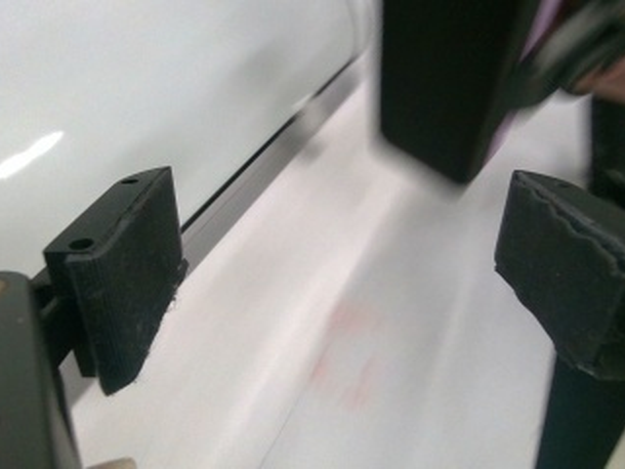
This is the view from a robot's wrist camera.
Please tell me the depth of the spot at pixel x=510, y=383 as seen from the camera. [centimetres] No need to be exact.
22
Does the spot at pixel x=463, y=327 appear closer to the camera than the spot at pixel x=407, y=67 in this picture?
no
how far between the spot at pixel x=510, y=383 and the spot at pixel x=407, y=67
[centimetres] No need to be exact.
17
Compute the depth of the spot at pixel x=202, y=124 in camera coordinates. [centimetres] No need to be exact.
21
